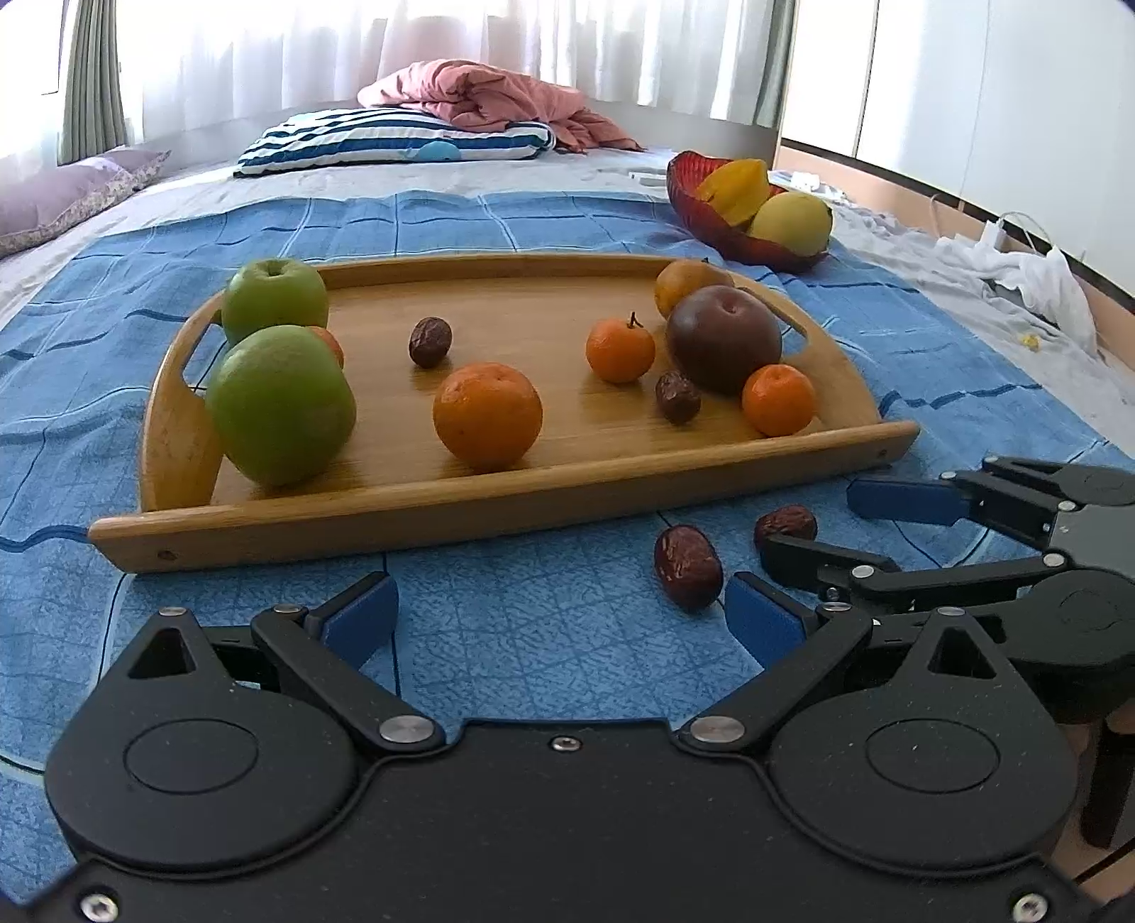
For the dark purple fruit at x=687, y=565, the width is 0.021 m.
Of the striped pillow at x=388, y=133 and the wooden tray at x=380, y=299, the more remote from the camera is the striped pillow.
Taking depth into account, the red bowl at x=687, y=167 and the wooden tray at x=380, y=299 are 0.449 m apart.
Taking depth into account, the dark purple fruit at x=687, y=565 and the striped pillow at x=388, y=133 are 1.118 m apart.
